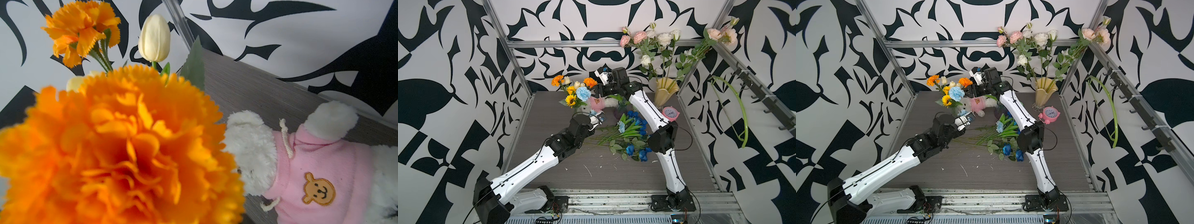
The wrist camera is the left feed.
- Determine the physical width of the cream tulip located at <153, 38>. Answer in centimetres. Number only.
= 3.3
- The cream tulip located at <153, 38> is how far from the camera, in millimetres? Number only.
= 170
